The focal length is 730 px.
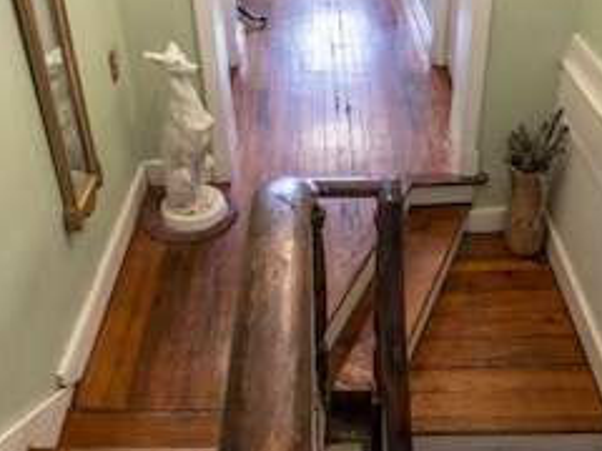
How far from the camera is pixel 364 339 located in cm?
245

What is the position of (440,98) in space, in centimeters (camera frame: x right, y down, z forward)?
(70, -64, 357)

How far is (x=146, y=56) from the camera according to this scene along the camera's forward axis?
2.58 meters

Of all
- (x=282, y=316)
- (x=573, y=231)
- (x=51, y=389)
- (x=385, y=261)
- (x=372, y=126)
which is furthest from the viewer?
(x=372, y=126)

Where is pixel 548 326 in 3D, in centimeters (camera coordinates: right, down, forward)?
(87, 35, 260)

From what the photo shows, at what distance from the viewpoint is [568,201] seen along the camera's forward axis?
264 cm

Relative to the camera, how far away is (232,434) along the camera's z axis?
639mm

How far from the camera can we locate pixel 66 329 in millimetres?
2313

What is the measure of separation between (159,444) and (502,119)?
167 centimetres

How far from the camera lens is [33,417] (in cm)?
206

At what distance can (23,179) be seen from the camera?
1965 mm

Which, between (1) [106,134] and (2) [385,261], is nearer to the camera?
(2) [385,261]

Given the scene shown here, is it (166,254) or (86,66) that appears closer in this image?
(86,66)

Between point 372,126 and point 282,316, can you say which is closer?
point 282,316

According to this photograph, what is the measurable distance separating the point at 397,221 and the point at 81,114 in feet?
4.22

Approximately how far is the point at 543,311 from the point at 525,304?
68mm

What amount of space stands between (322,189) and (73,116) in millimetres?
1378

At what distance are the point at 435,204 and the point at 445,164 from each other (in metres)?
0.21

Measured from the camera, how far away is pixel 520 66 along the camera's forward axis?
8.59 ft

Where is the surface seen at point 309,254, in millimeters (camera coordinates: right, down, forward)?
(11, 32, 913)

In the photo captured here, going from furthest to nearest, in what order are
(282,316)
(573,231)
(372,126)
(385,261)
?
(372,126)
(573,231)
(385,261)
(282,316)

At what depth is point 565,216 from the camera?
2670 millimetres

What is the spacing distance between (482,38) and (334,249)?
93cm
